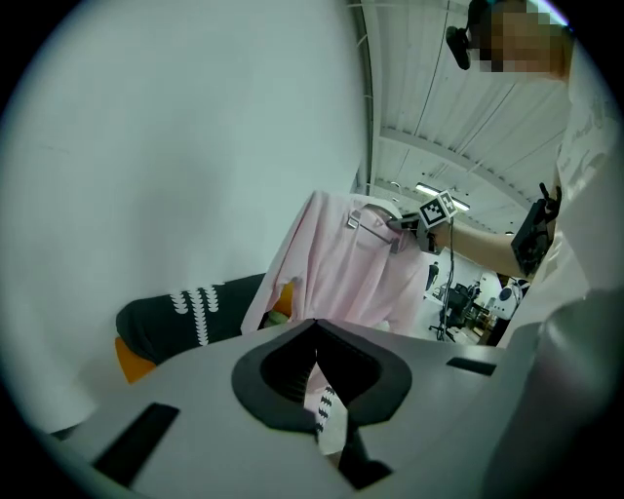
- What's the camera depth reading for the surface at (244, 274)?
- That's 69.6cm.
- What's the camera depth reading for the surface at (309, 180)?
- That's 98.7cm.
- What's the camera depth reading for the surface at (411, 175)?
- That's 248.6cm.
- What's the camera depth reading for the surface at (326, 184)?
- That's 127.8cm.
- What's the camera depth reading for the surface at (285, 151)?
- That's 63.6cm.
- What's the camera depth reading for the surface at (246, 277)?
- That's 69.9cm.
